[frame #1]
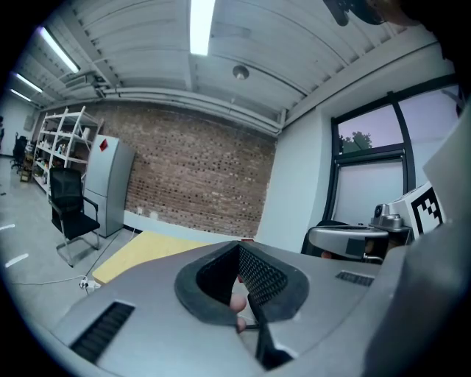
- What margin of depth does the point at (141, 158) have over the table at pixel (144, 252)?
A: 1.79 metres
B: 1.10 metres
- B: 1.10 metres
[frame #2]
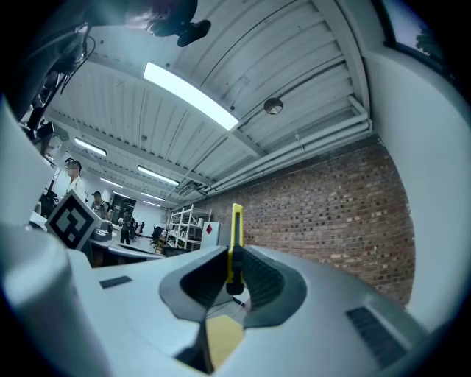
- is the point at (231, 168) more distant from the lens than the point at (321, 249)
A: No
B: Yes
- B: Yes
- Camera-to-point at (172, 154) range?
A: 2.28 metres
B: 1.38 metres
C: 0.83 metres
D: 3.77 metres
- A: 2.28 metres
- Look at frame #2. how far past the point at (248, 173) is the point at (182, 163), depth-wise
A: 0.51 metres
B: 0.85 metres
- A: 0.51 metres
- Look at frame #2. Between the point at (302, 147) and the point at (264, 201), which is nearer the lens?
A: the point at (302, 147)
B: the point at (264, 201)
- A: the point at (302, 147)
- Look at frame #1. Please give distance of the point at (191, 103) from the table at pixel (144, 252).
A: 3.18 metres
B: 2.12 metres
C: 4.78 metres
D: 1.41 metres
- B: 2.12 metres
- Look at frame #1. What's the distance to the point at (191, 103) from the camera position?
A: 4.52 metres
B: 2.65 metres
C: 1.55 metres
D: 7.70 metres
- C: 1.55 metres
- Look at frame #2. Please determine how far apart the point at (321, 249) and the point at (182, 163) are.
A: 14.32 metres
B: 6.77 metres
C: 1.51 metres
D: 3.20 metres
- D: 3.20 metres
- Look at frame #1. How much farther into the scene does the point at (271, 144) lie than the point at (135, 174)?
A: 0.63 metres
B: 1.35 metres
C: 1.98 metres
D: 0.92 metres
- A: 0.63 metres
